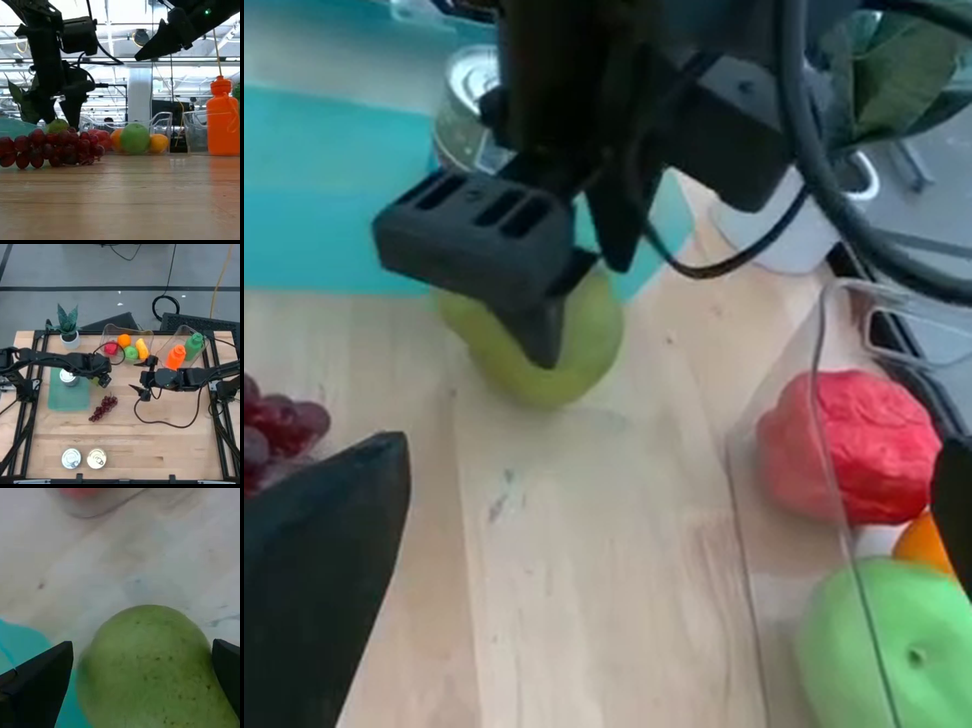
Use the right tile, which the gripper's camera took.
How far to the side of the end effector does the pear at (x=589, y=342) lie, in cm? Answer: Seen from the wrist camera, the pear at (x=589, y=342) is offset from the fingertips by 1.5 centimetres to the left.
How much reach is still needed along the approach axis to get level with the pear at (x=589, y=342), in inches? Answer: The forward distance from the fingertips along the gripper's axis to the pear at (x=589, y=342) is 7.8 inches.
